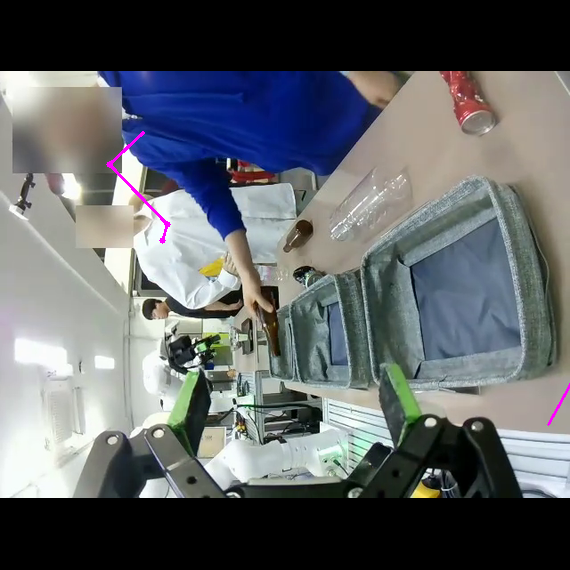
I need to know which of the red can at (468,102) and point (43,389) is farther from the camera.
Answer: Point (43,389).
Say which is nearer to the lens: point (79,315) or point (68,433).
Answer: Point (68,433).
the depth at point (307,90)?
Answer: 58.6 centimetres.
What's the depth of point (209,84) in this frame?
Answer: 51.6 centimetres.
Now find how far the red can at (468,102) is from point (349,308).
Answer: 39.5 centimetres.
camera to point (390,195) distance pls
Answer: 56.8 centimetres.
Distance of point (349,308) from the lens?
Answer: 57.1 centimetres.
